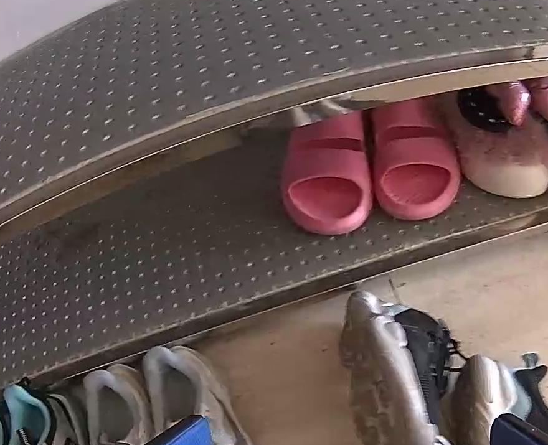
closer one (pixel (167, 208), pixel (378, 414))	Pixel (378, 414)
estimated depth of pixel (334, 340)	52.0 centimetres
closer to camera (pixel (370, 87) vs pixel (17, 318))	Pixel (370, 87)
